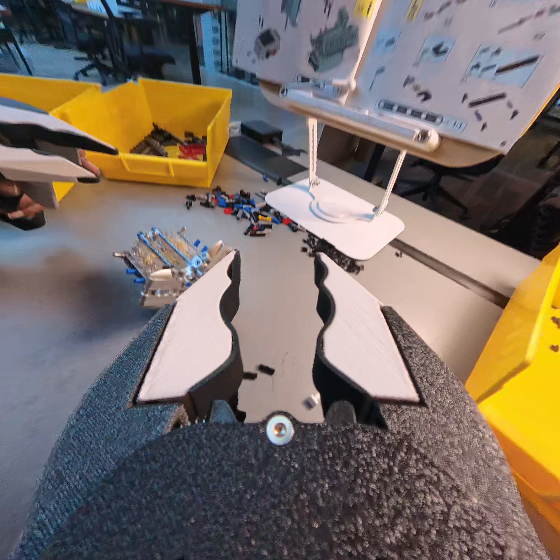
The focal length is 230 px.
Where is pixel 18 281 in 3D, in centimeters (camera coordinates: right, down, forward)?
(-29.6, 0.1, 26.6)

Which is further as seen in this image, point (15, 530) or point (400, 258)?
point (400, 258)

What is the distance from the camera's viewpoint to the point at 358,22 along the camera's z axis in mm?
251

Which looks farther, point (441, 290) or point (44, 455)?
point (441, 290)

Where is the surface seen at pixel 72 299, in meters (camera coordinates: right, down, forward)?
(-0.228, 0.021, 0.259)

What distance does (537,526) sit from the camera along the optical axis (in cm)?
17.3

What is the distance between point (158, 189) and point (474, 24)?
45.7 cm

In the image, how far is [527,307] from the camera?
216 mm

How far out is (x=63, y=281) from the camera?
0.896 feet

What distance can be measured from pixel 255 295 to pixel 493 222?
8.251 feet

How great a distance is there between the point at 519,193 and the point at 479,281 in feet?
10.40

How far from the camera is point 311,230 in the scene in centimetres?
38.4

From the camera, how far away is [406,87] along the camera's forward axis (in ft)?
0.83

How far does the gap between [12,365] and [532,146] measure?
18.771 ft

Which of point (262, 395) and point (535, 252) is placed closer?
point (262, 395)

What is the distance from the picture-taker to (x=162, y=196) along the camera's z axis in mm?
412

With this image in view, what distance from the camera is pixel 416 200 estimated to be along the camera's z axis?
1996 millimetres
